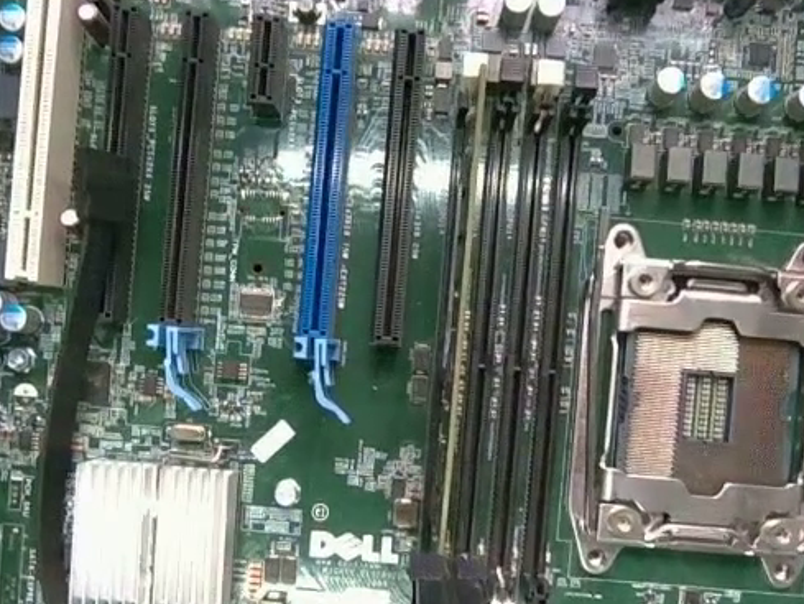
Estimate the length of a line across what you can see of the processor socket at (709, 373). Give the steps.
Actual size ~ 8.4 cm
Edges: (697, 551), (717, 263)
Size in pixels = sqrt((717 - 697)**2 + (551 - 263)**2) = 289 px
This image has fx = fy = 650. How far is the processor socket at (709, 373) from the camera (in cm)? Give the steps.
Depth = focal length * actual size / size in pixels = 650 * 8.4 / 289 = 18.9 cm
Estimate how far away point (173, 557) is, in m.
0.183
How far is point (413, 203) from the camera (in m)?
0.192
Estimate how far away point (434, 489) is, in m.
0.190
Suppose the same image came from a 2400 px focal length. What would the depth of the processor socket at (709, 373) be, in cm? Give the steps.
Depth = focal length * actual size / size in pixels = 2400 * 8.4 / 289 = 69.8 cm
